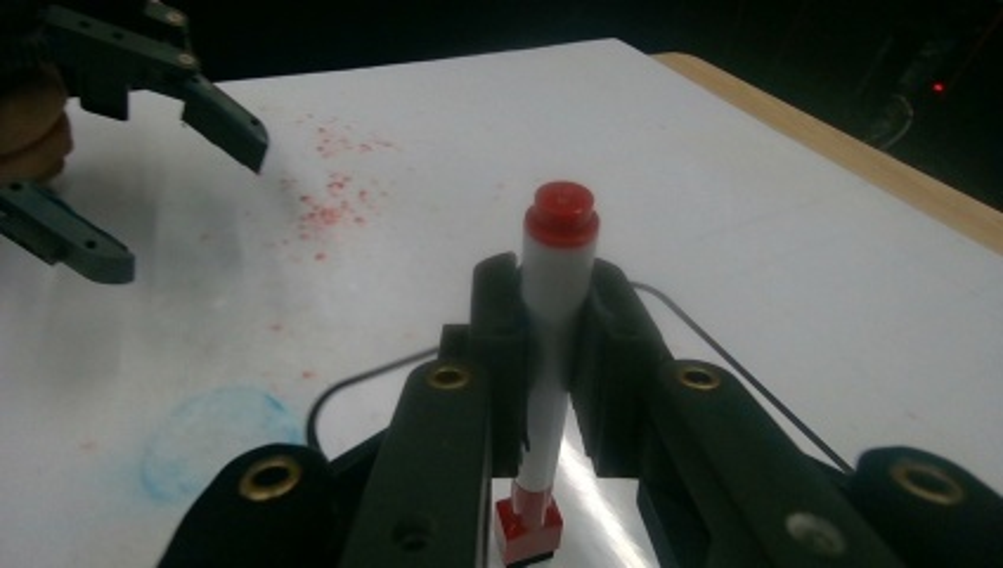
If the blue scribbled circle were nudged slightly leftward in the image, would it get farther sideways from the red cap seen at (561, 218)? yes
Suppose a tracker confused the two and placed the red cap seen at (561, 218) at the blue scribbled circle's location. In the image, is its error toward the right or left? left
